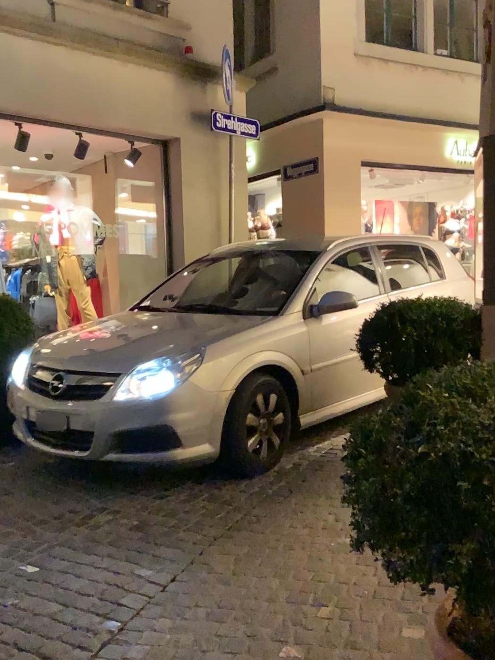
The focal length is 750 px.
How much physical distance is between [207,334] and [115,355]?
564 millimetres

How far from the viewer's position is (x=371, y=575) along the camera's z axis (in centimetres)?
300

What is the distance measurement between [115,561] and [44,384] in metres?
1.61

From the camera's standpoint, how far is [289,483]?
14.1 ft

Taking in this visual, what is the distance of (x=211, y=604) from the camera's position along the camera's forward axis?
9.30ft

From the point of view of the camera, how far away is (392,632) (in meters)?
2.54

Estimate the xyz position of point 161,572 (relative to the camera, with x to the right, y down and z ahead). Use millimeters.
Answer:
(-358, 1013, 3142)

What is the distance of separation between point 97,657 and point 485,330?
296cm

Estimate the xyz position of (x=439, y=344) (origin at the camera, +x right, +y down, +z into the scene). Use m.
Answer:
(1.09, 0.09, 4.29)

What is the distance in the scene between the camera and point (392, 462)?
61.3 inches

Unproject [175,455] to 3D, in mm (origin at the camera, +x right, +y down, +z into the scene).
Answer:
(-398, 697, 4194)

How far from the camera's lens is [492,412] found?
4.52ft

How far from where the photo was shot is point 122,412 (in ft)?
13.7

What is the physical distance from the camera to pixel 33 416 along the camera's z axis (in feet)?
15.1

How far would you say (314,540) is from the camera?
3.42 metres
